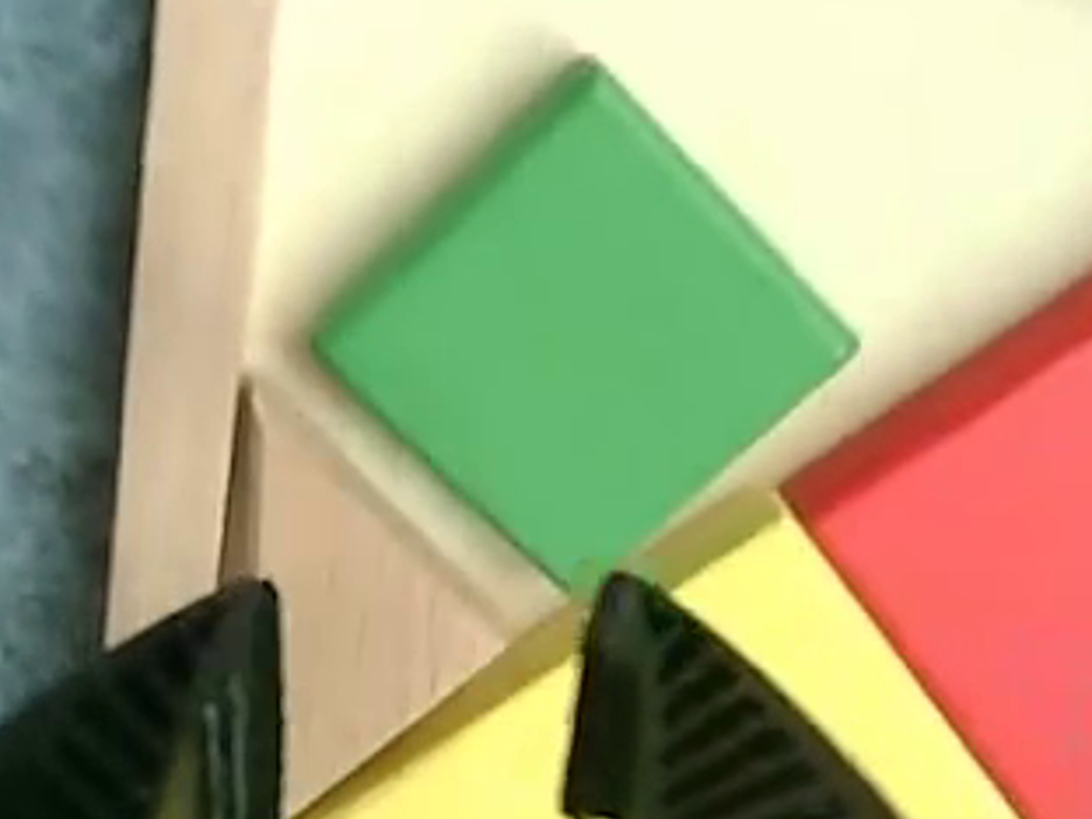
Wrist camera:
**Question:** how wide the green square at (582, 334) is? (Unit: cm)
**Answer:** 3.5 cm

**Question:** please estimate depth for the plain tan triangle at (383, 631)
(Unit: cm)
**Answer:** Somewhere near 15.1 cm.

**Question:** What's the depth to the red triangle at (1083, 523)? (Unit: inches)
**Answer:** Looks like 5.7 in.

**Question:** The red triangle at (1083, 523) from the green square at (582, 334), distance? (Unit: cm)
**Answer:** I'd say 5.0 cm.

